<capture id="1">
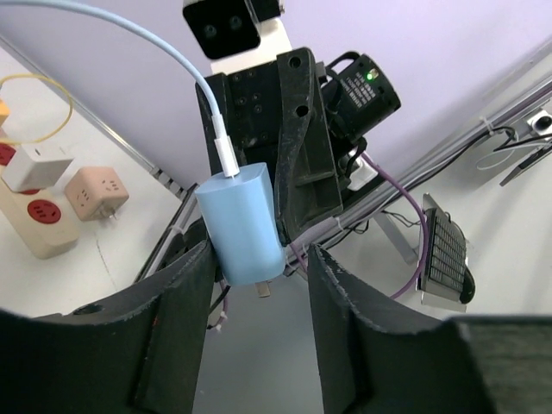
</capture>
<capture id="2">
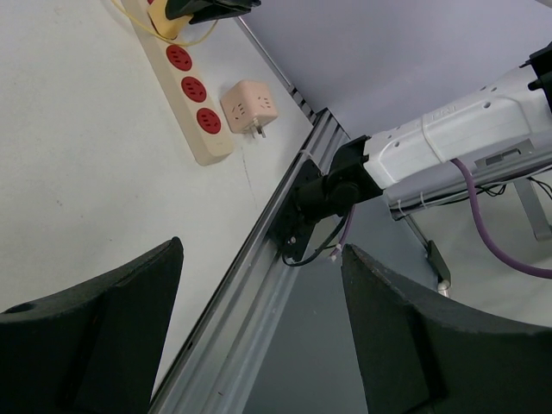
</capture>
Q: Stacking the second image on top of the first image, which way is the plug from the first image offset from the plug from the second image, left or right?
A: left
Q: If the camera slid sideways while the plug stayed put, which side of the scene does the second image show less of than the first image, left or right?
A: right
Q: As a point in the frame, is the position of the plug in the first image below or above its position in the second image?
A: below
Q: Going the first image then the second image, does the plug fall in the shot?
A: no
